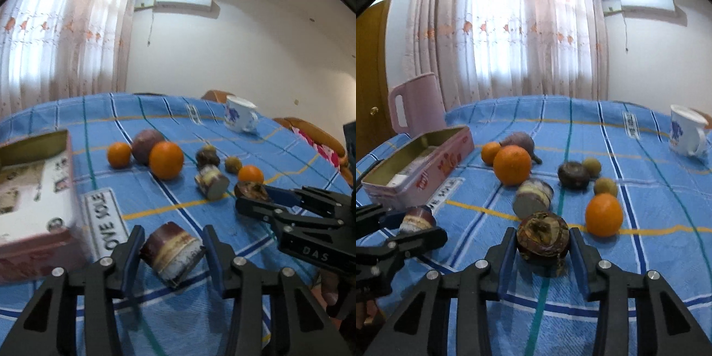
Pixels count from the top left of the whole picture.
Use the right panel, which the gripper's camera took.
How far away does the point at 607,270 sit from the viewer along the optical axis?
67 millimetres

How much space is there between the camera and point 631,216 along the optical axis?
0.148 meters

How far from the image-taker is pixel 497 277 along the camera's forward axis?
6.9 centimetres

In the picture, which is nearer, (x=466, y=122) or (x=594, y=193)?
(x=594, y=193)

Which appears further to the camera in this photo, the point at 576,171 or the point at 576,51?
the point at 576,51

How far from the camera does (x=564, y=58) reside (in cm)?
143.7

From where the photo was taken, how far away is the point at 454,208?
0.177m

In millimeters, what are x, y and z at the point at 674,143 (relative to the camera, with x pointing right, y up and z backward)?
(315, 85, -275)

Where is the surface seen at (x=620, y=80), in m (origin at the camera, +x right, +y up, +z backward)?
(1.238, 1.453, -1.939)

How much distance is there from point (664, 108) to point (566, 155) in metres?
2.398

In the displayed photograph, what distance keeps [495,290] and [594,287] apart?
46 mm

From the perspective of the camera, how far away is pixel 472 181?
8.77 inches

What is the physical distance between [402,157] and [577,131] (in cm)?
39.1

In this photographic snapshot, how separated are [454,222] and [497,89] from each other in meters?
1.326

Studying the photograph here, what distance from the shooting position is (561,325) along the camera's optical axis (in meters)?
0.077

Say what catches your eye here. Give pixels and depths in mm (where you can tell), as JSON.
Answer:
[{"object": "white mug", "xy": [686, 134]}, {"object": "pink jug", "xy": [416, 104], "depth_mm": 392}]

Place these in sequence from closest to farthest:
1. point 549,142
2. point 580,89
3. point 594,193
point 594,193, point 549,142, point 580,89

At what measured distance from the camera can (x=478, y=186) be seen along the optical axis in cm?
21.1
